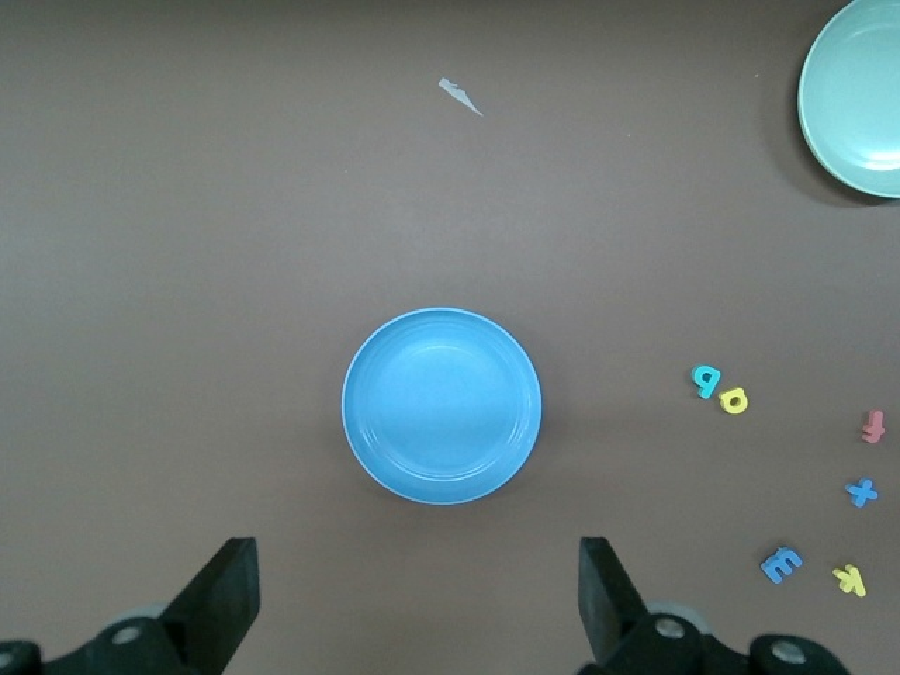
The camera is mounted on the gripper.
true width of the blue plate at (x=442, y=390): 196 mm
